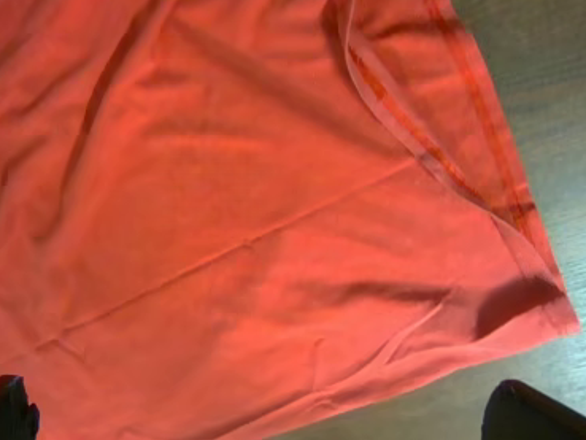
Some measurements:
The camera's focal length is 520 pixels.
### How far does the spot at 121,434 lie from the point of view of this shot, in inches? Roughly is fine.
16 in

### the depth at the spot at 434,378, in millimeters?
377 mm

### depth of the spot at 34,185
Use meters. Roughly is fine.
0.37 m

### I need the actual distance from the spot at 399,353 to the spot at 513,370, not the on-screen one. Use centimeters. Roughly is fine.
8 cm

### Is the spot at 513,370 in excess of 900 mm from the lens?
no

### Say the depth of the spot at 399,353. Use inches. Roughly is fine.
15 in

